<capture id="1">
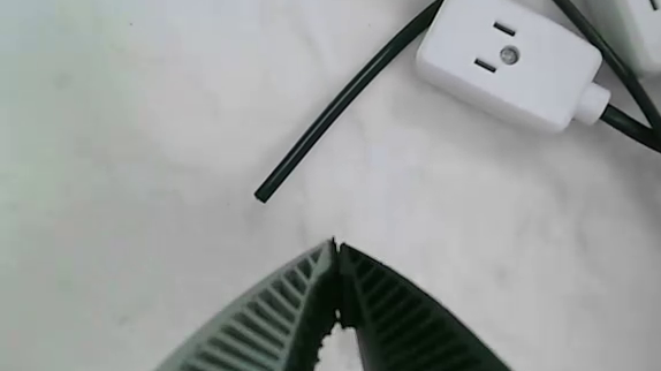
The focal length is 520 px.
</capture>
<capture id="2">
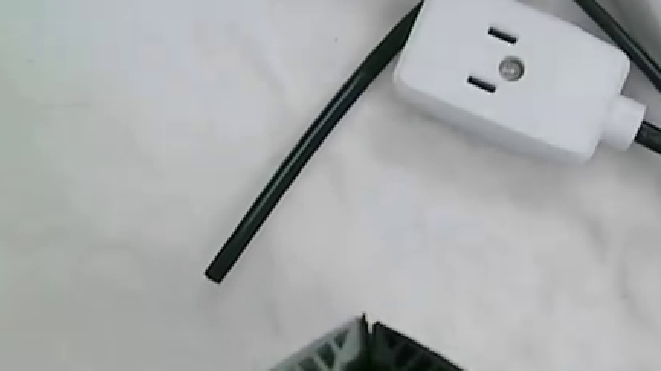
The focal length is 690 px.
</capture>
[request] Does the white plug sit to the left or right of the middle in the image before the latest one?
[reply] right
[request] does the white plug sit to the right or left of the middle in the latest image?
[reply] right
